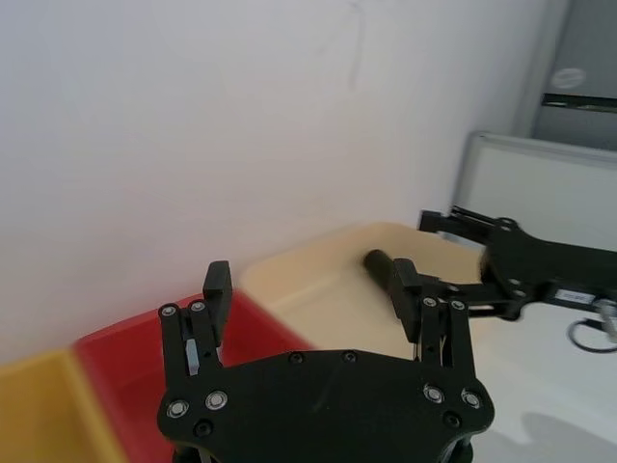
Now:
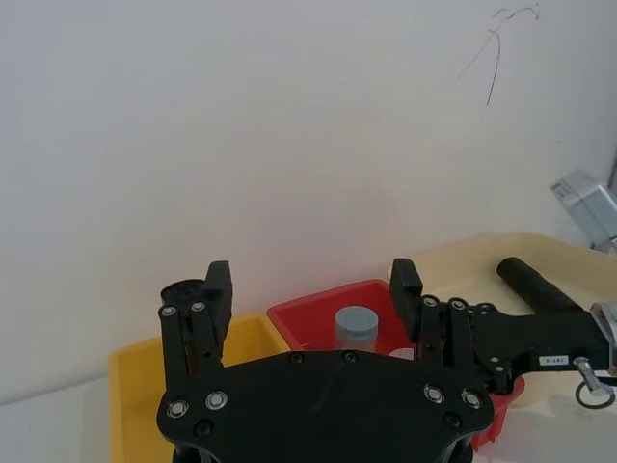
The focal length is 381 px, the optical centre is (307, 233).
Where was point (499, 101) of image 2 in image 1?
[363, 80]
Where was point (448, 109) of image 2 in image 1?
[307, 84]
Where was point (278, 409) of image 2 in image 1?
on the gripper
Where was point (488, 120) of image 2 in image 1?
[351, 100]
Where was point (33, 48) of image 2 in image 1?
out of view
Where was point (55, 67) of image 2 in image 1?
out of view
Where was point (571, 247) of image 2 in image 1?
[431, 238]
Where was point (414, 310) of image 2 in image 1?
on the gripper
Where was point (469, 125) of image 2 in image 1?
[331, 105]
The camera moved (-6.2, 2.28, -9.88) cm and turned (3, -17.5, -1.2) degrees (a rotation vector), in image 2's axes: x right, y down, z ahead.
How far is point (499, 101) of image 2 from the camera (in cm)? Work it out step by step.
In image 1: (363, 80)
Lens distortion: small
Corrected for the turn = (363, 80) rotated by (-3, 17.5, 1.2) degrees = (493, 92)
Parallax in y = 92 - 101 = -9 px, too small to triangulate
Depth by eye: about 61.2 cm
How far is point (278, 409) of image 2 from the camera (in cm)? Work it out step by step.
In image 1: it moves with the camera, so can't triangulate
Depth by eye: about 10.4 cm
